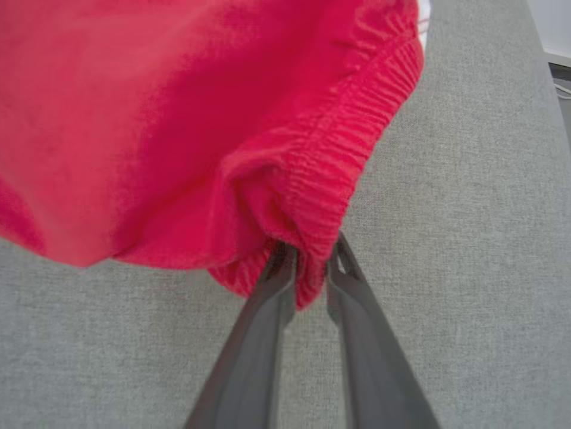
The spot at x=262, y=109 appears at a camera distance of 116 mm.
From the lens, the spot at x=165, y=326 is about 123 mm away.
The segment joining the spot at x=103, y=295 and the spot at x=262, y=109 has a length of 99 mm.
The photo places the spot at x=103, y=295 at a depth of 122 mm.
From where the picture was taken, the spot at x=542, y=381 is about 141 mm away.
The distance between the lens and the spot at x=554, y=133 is 171 mm.
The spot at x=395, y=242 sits 140 mm from the camera.
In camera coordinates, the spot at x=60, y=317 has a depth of 119 mm.
